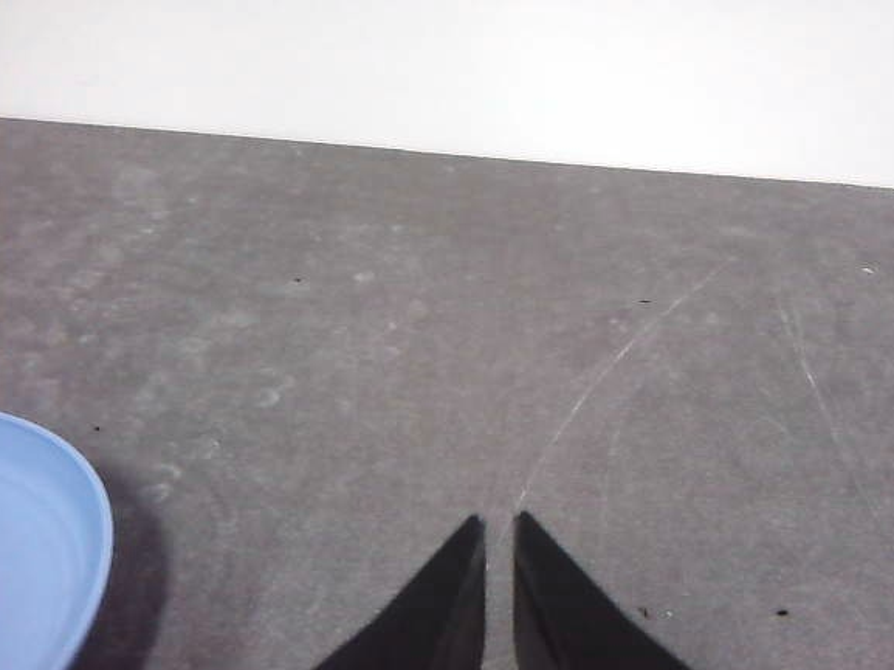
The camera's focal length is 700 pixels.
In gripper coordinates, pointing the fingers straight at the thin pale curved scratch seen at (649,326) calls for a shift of 9.7cm right and 6.2cm down.
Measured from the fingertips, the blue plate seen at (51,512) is 21.1cm away.
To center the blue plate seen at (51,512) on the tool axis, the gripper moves 16.2cm left and 6.9cm down.
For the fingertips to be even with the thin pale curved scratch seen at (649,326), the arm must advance 31.6cm.
